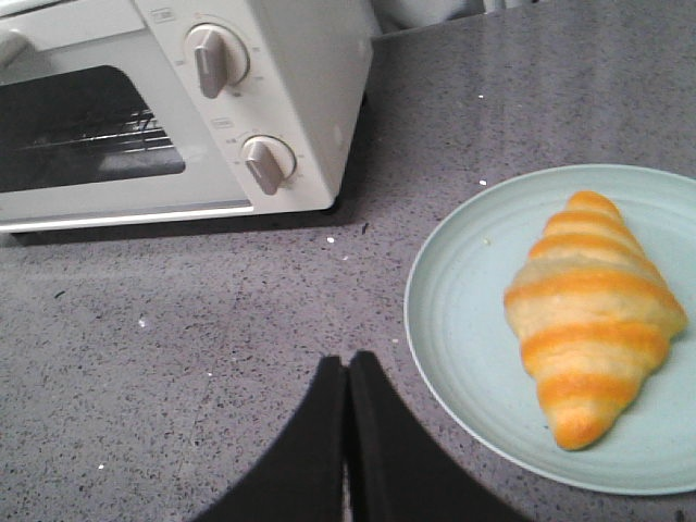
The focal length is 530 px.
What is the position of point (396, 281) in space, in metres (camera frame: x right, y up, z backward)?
(0.030, -0.021, -0.357)

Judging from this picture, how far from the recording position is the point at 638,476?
0.234 m

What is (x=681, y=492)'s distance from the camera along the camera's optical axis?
8.55 inches

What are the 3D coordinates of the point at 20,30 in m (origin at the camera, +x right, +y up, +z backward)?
(-0.189, 0.124, -0.305)

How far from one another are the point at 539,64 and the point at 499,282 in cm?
25.1

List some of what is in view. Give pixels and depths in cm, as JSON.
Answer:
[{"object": "pale green plate", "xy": [456, 326], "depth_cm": 31.7}, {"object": "striped croissant", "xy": [591, 312], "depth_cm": 25.4}]

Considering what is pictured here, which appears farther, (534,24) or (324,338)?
(534,24)

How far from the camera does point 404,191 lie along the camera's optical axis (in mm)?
416

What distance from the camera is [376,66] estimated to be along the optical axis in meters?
0.557

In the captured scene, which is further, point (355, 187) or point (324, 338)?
point (355, 187)

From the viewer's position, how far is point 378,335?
33.2 centimetres

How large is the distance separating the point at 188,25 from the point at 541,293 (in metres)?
0.232

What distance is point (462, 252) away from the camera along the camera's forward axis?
13.64 inches

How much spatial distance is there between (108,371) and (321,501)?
355 millimetres

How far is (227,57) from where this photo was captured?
0.296 meters

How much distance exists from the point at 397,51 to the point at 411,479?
553mm

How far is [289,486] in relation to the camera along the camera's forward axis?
0.068 metres

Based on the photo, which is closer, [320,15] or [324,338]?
[324,338]
